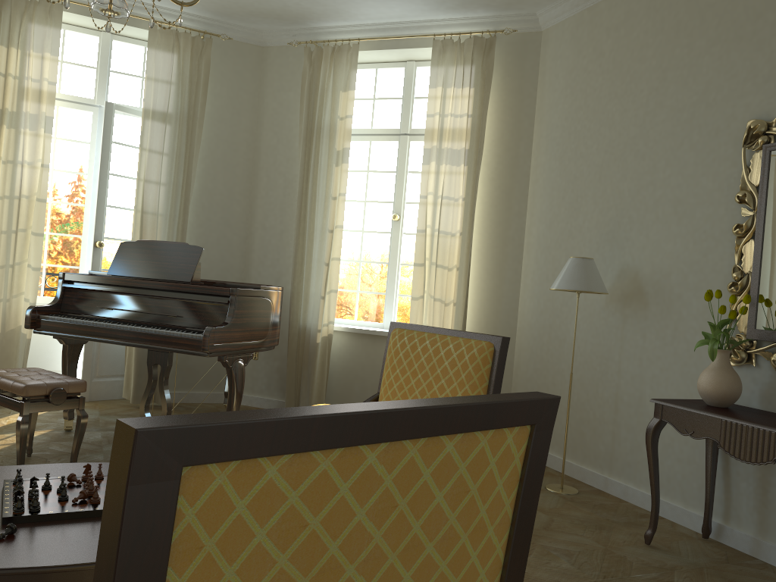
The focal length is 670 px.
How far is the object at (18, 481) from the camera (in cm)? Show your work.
Edges: (16, 469), (15, 492)
Real size ≈ 7.2 cm
Size in pixels = sqrt((16 - 15)^2 + (492 - 469)^2) = 23 px
Distance = focal length * real size / size in pixels = 670 * 7.2 / 23 = 209.7 cm
